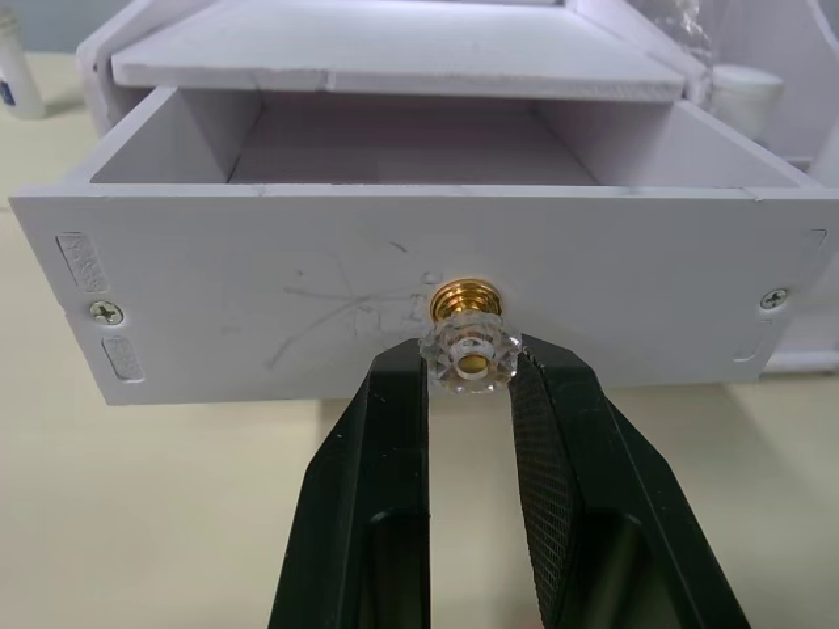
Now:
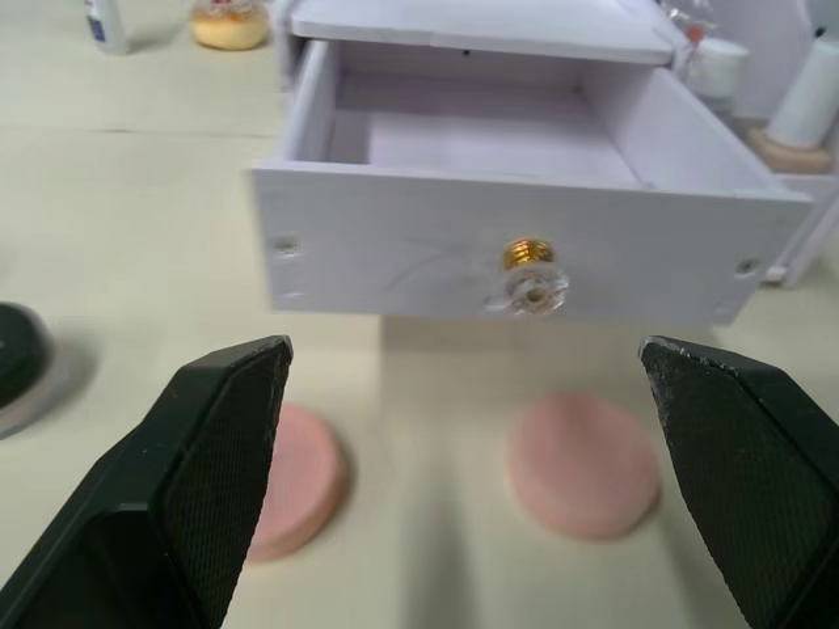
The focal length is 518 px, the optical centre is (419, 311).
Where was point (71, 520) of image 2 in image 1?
on the gripper
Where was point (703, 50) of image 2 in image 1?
[718, 80]
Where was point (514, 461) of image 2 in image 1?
out of view
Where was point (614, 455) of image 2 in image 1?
out of view
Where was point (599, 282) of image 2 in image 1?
hidden
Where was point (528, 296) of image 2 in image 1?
moved
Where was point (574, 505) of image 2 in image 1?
out of view
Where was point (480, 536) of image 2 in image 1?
out of view
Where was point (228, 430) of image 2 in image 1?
on the gripper
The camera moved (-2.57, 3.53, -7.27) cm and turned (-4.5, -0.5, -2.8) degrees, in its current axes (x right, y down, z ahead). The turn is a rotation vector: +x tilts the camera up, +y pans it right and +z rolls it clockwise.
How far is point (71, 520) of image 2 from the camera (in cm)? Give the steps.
Match in image 1: it moves with the camera, so can't triangulate
Depth by eye: about 5.3 cm
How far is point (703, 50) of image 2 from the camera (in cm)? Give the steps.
Match in image 1: (718, 80)
Lens distortion: small
With the camera's turn undone = (718, 80) rotated by (4.5, 0.5, 2.8) degrees = (748, 44)
Disparity in x = 748 - 703 = 45 px
Pixels from centre = 748 - 419 = 329 px
Depth = (focal length * move right - pixels from centre * move ahead) / disparity = (518 * (-2.57) - 329 * (-7.27)) / 45 = (-1331.26 - (-2391.83)) / 45 = 1060.57 / 45 = 23.6 cm
